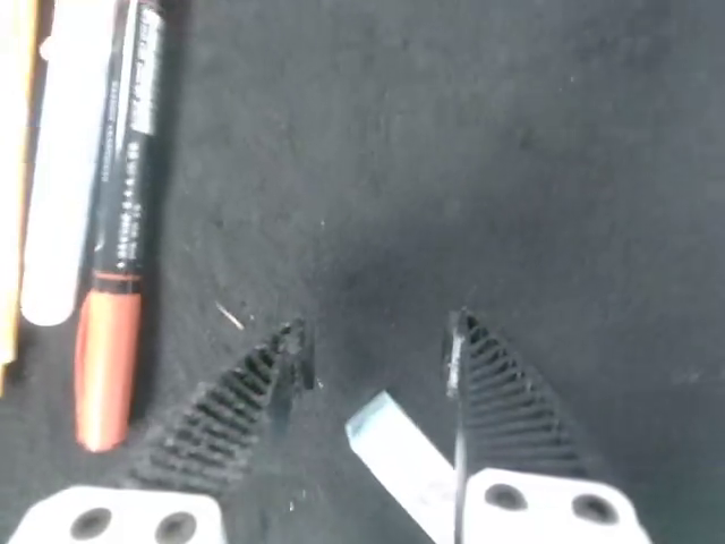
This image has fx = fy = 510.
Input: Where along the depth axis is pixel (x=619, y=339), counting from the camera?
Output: 5.9 in
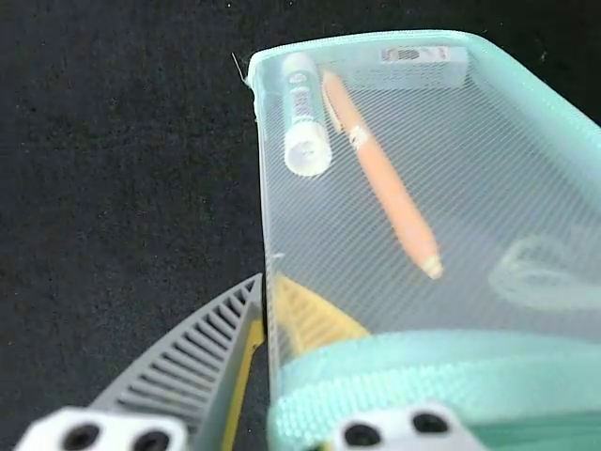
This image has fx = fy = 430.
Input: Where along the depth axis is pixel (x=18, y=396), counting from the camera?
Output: 10.0 in
